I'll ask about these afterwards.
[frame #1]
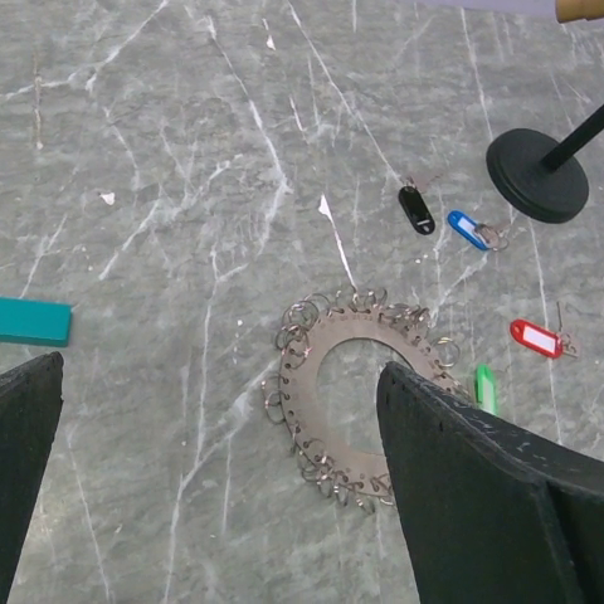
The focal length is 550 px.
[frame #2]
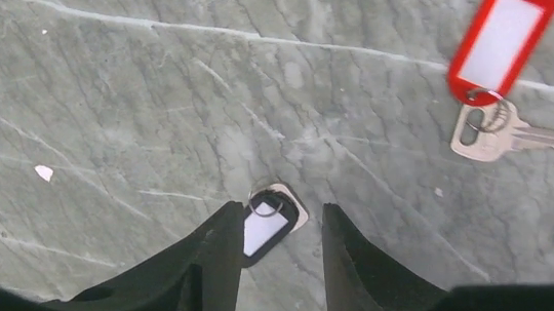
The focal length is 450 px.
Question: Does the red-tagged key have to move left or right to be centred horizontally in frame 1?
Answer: left

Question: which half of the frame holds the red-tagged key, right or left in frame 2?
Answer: right

